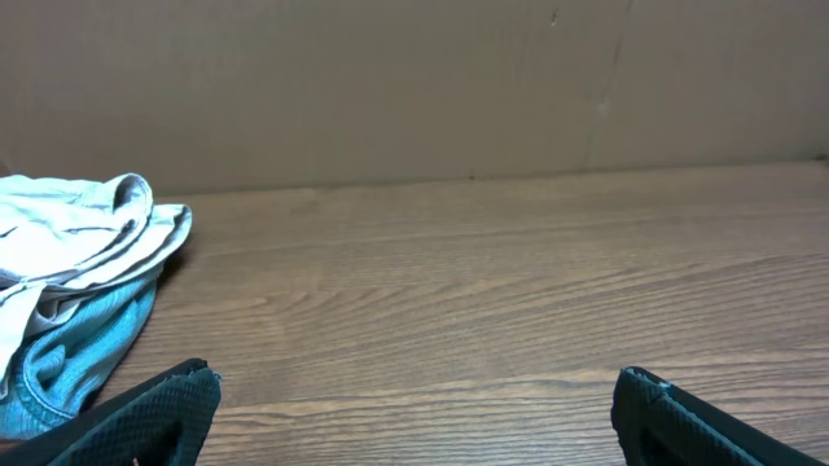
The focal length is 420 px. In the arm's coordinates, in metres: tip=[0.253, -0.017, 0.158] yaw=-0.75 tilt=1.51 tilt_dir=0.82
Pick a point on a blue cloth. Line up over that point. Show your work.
Blue cloth: at (65, 364)
Going straight down, the gripper lands: below the picture
Gap right in the picture ≈ -0.232 m
Gap up in the picture ≈ 0.131 m
Picture right, in the arm's axes = (cos(yaw), sin(yaw)) = (cos(-0.75), sin(-0.75)) = (0.732, -0.682)
Picture up, in the arm's axes = (-sin(yaw), cos(yaw)) = (0.682, 0.732)
Move = gap right × picture right + gap up × picture up = -0.232 × (0.732, -0.682) + 0.131 × (0.682, 0.732) = (-0.080, 0.254) m
Target = tip + move = (0.253, -0.017) + (-0.080, 0.254) = (0.173, 0.237) m
Length of the move = √((-0.080)² + 0.254²) = 0.266 m
Lined up before the move (within 0.02 m)? 0.266 ≥ 0.02, so no
